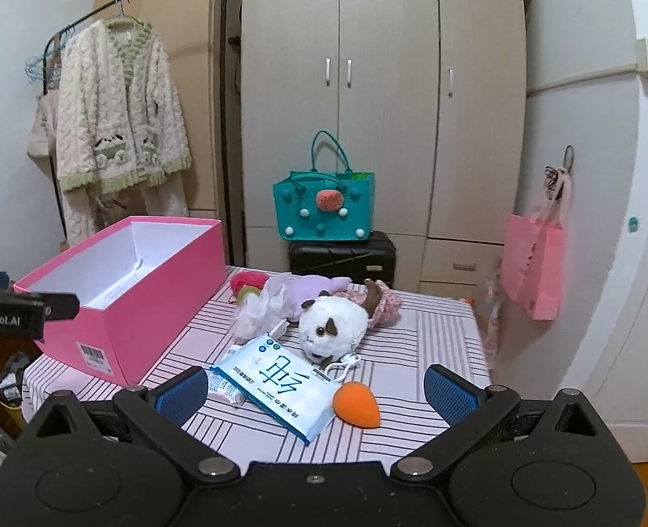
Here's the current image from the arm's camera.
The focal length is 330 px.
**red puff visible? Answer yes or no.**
Yes

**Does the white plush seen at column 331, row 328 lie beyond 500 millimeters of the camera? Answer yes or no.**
No

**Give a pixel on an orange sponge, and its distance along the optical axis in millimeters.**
column 357, row 405, 294 millimeters

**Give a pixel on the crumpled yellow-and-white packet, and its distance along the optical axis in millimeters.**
This photo doesn't show any crumpled yellow-and-white packet.

